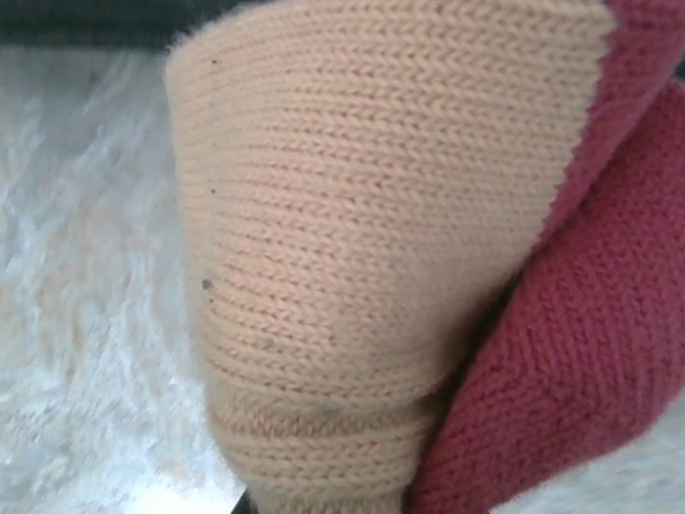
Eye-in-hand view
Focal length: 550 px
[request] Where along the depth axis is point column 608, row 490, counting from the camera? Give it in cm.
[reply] It's about 15.5 cm away.
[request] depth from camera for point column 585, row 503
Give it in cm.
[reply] It's roughly 15.7 cm from the lens.
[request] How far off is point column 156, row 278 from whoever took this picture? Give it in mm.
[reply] Around 205 mm.
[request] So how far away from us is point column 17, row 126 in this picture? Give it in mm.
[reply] Approximately 232 mm.
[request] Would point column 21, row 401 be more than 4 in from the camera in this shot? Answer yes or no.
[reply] Yes.
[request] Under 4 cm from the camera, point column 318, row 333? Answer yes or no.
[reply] No.
